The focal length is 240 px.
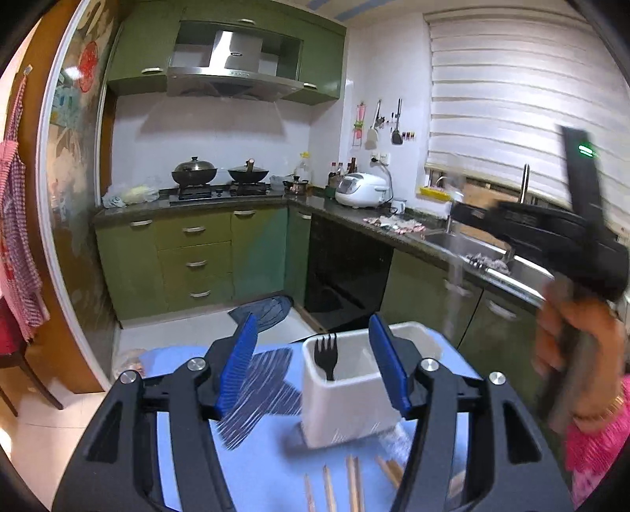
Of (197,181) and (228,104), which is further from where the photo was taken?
(228,104)

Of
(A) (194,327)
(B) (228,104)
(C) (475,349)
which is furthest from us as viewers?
(B) (228,104)

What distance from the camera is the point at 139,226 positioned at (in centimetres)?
111.1

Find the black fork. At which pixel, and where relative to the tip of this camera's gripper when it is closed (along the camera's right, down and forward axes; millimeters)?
(327,357), offset (15, 65, 102)

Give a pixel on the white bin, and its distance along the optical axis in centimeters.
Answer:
(347, 410), 20.2 centimeters

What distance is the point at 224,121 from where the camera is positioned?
1.621 m

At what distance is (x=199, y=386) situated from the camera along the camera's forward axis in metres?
0.066

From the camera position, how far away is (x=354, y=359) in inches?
9.87

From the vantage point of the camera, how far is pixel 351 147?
5.861 ft

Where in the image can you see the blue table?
(260, 465)

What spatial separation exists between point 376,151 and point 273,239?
0.976 metres

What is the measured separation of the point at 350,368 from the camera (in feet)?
0.830

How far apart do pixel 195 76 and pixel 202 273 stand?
1.282 meters

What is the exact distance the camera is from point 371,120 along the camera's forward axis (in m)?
1.563

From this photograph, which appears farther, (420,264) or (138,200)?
(138,200)

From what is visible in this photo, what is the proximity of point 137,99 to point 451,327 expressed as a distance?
2.349 metres

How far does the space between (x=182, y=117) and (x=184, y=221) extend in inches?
35.77

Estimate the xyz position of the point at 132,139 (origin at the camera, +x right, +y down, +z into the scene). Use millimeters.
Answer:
(-1344, -891, 1269)

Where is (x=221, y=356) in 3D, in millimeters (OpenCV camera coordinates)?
(-34, 37, 82)

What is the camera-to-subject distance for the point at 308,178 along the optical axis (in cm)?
211.2
